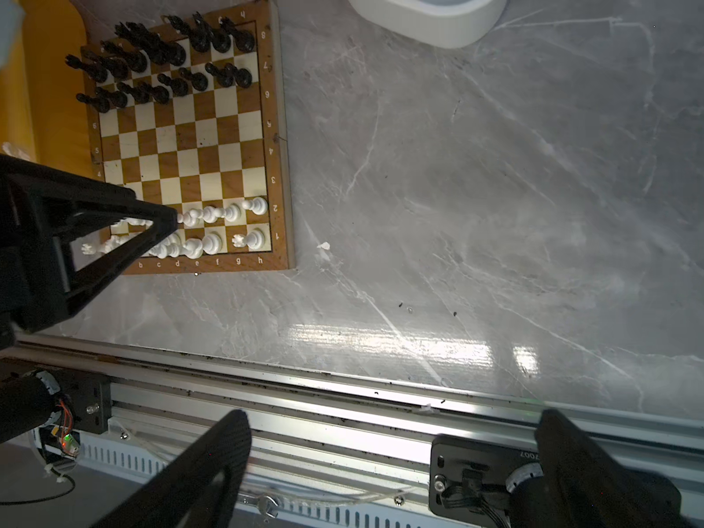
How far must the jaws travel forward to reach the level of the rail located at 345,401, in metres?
Something like 0.155 m.

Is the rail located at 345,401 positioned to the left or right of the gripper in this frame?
Pretty sure it's left.

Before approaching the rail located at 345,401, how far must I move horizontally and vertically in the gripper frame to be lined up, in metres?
Move the gripper 0.047 m to the left and 0.184 m down.

